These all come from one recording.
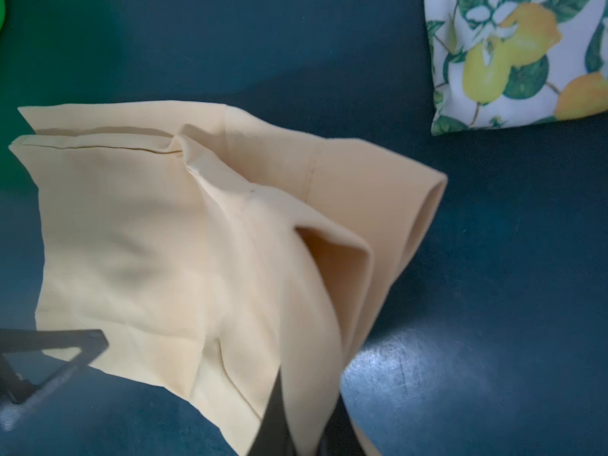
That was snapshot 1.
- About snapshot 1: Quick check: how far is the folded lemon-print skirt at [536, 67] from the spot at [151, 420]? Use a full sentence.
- In the real scene, the folded lemon-print skirt at [536, 67] and the spot at [151, 420] are separated by 398 mm, point to point.
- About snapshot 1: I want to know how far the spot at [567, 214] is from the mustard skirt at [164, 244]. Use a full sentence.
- The real-world distance between the spot at [567, 214] and the mustard skirt at [164, 244] is approximately 283 mm.
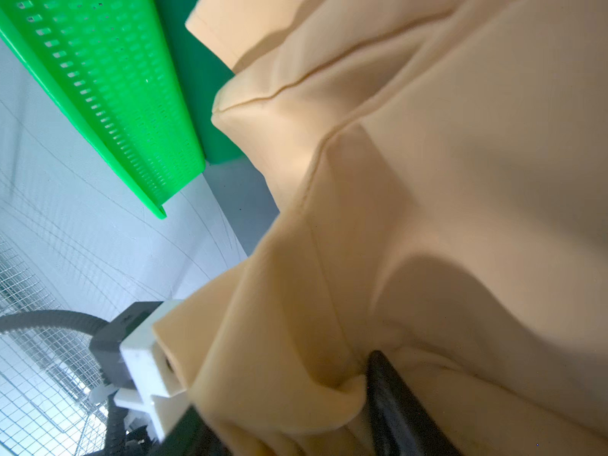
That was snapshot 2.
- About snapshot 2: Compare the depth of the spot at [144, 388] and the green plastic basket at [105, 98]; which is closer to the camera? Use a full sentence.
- Between the spot at [144, 388] and the green plastic basket at [105, 98], the one more in the foreground is the spot at [144, 388].
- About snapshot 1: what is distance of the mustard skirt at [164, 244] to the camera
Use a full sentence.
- The mustard skirt at [164, 244] sits 231 mm from the camera.
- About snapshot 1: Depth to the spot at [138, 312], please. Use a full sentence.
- The spot at [138, 312] sits 247 mm from the camera.
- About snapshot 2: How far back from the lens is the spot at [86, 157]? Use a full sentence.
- The camera sees the spot at [86, 157] at a depth of 465 mm.
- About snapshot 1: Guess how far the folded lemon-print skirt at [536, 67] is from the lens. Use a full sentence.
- The estimated depth of the folded lemon-print skirt at [536, 67] from the camera is 113 mm.
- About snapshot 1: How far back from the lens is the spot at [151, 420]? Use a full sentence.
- Looking through the camera, the spot at [151, 420] is about 270 mm away.
